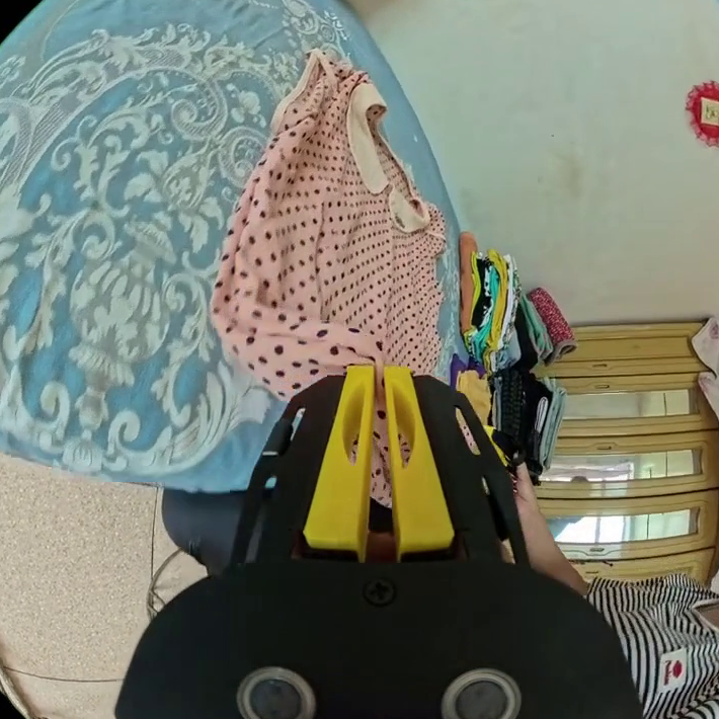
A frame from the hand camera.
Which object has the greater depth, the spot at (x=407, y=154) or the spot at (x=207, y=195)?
The spot at (x=407, y=154).
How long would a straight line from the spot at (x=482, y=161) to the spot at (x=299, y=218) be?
87.4 cm.
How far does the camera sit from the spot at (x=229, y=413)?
20.3 cm.
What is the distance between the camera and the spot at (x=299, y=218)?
27.7 cm.
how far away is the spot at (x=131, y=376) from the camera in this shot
14.3 cm.
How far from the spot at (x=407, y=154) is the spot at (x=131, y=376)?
71.2 cm.
